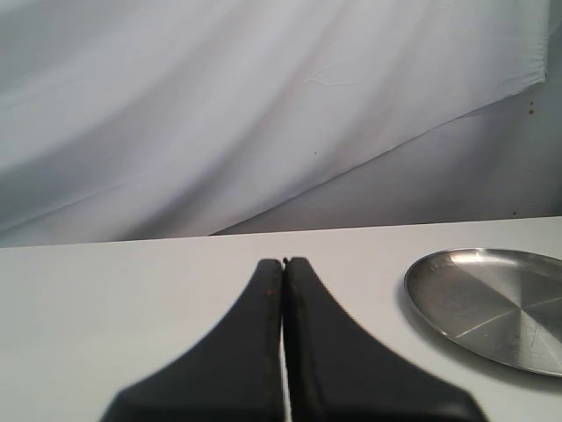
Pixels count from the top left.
Query: Say how far the spot at 169,349 is from the plate seen at 492,303. In inches, please.
Result: Roughly 11.5 inches
Query: Say how far the spot at 142,225 is from the spot at 64,353. In inches, please.
Result: Roughly 13.9 inches
Query: Say how far the spot at 347,381 is from the spot at 343,55. In inches, please.
Result: Roughly 25.4 inches
Query: Say how far the spot at 270,120 is from the spot at 251,377. In inches, please.
Result: Roughly 24.9 inches
Query: Say whether the plate seen at 492,303 is located less than 8 inches from the camera that shot this.
Result: No
